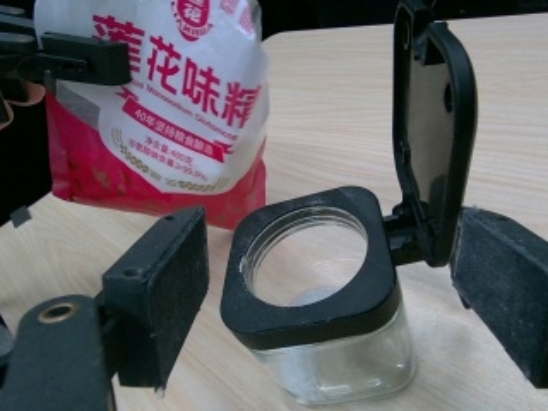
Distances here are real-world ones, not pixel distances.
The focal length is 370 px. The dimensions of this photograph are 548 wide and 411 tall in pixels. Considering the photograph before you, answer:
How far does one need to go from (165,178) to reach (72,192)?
81 mm

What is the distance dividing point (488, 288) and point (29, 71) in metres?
0.227

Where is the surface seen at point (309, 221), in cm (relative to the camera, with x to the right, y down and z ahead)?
(1.8, 0.8, 18.9)

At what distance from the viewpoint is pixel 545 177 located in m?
0.245

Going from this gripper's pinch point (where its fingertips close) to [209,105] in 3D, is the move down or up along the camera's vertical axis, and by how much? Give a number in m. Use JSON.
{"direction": "up", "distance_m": 0.060}

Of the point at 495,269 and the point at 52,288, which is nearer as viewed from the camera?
the point at 495,269

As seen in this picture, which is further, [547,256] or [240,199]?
[240,199]

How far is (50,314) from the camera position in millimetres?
67

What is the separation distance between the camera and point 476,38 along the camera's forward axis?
0.425 m

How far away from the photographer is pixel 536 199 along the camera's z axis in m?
0.235

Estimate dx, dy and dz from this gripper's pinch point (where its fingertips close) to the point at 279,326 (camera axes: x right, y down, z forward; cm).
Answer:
(-1.4, 3.8, 2.6)

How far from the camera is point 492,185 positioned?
256mm

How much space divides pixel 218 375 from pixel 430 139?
0.186 metres

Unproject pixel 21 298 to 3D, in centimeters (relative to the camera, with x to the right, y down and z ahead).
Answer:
(-23.4, 8.7, 36.0)

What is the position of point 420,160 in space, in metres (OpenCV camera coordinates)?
(0.053, -0.017, 0.132)

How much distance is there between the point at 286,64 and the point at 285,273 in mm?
405

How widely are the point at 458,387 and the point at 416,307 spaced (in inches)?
1.88

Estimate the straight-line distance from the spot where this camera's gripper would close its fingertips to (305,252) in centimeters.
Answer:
16.4

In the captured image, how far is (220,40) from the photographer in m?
0.187

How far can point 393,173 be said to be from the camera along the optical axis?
303 mm

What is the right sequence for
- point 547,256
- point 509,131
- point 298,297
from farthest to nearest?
point 509,131 > point 298,297 > point 547,256

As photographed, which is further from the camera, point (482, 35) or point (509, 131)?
point (482, 35)

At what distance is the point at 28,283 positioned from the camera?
0.376 m

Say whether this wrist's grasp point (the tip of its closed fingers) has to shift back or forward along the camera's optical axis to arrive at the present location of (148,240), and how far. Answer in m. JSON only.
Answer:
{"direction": "back", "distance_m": 0.030}

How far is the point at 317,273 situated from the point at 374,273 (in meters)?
0.117

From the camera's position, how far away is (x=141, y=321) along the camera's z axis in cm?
6.9

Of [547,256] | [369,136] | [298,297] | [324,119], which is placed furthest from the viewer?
[324,119]
